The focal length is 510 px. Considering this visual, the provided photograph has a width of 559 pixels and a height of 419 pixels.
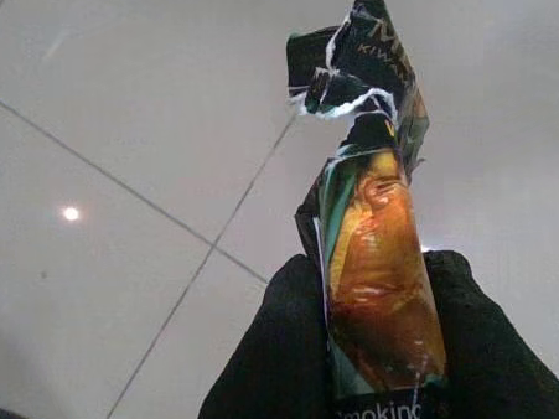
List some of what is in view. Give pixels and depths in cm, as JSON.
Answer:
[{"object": "crumpled wrapper", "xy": [372, 231], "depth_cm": 7.3}]

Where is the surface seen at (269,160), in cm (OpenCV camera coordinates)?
(-1.3, -6.4, 67.7)

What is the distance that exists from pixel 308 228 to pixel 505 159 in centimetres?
56.6

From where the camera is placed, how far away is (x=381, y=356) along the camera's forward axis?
6.5 cm

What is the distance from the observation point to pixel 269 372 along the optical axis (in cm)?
6.2

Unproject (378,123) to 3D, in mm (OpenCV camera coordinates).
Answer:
(17, -15, 86)

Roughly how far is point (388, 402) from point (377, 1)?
0.083 metres

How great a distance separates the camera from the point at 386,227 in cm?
7.3

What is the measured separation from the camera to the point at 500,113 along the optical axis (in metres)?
0.592

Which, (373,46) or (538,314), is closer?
(373,46)

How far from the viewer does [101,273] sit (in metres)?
0.727

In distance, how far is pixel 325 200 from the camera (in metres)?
0.079

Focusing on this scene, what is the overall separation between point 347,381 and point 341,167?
0.033 meters

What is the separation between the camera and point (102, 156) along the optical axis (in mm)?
763

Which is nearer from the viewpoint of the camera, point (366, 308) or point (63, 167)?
point (366, 308)

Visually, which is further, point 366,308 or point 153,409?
point 153,409

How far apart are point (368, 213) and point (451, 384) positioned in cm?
2.7

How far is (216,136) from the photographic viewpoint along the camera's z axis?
2.316ft
